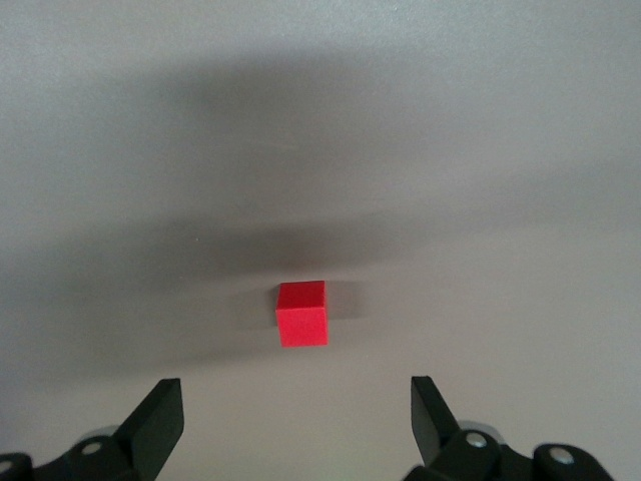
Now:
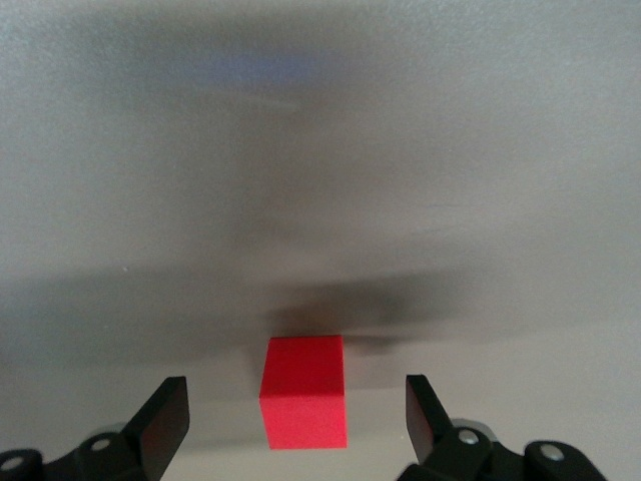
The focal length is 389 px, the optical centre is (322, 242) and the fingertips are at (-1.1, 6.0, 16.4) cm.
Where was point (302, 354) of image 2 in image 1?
[301, 289]
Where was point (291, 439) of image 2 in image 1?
[294, 338]
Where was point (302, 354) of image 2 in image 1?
[302, 289]
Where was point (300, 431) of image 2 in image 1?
[300, 332]
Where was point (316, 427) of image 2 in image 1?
[310, 329]
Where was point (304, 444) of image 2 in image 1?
[303, 342]
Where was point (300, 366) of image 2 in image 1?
[300, 295]
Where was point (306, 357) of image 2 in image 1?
[304, 291]
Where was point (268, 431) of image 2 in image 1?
[280, 332]
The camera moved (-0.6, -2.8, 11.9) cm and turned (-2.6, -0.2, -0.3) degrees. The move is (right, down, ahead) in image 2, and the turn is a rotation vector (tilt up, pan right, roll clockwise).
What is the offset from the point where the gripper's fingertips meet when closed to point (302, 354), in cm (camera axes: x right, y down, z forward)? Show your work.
Match in image 1: (301, 289)
Lens distortion: small
Without the rotation = (301, 289) rotated by (2.6, 0.2, 0.3) degrees = (302, 271)
Shift in y = 271 - 354 = -83 px
Pixels from centre = 271 - 242 = 29 px
Depth = (focal length × move down - pixels from centre × move ahead) / shift = (389 × (-2.8) - 29 × 11.9) / (-83) = (-1089.2 - 345.1) / (-83) = -1434.3 / (-83) = 17.3 cm
Right of the camera = (x - centre x) × depth / focal length = (302 - 322) × 17.3 / 389 = -0.9 cm
Down from the camera = (y - centre y) × depth / focal length = (354 - 242) × 17.3 / 389 = 5.0 cm
Offset = (right, down, depth) - fingertips = (-0.9, 5.0, 17.3) - (-1.1, 6.0, 16.4) = (0.2, -1.0, 0.9) cm
Between the fingers? maybe
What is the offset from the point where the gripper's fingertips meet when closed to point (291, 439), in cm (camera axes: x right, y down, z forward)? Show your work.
Match in image 1: (294, 338)
Lens distortion: small
Without the rotation = (294, 338) rotated by (2.6, 0.2, 0.3) degrees = (295, 319)
Shift in y = 319 - 439 = -120 px
Pixels from centre = 319 - 242 = 77 px
Depth = (focal length × move down - pixels from centre × move ahead) / shift = (389 × (-2.8) - 77 × 11.9) / (-120) = (-1089.2 - 916.3) / (-120) = -2005.5 / (-120) = 16.7 cm
Right of the camera = (x - centre x) × depth / focal length = (291 - 322) × 16.7 / 389 = -1.3 cm
Down from the camera = (y - centre y) × depth / focal length = (439 - 242) × 16.7 / 389 = 8.5 cm
Offset = (right, down, depth) - fingertips = (-1.3, 8.5, 16.7) - (-1.1, 6.0, 16.4) = (-0.2, 2.5, 0.3) cm
Between the fingers? no
